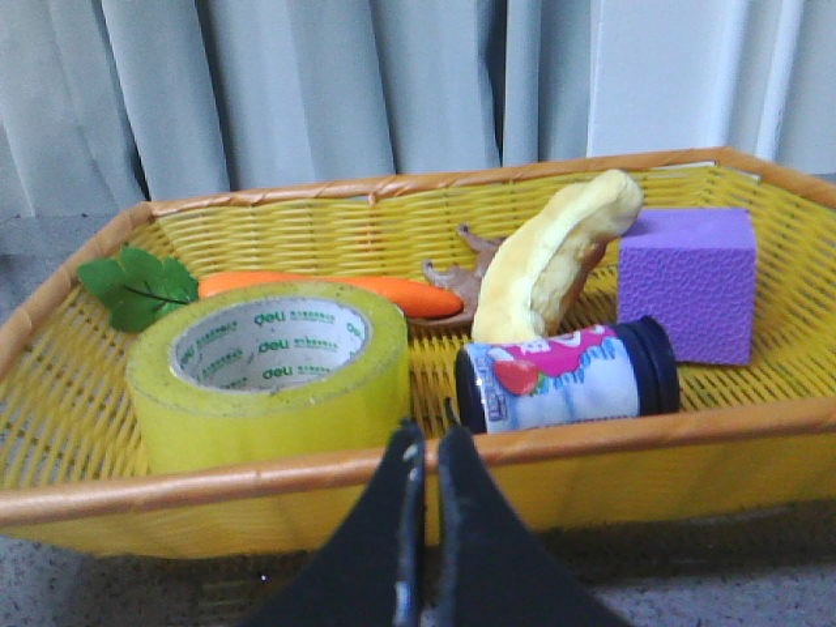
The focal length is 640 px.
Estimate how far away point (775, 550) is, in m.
0.23
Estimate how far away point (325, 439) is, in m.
0.22
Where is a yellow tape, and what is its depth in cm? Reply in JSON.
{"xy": [282, 369], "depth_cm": 31.4}
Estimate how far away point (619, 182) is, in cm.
31.0
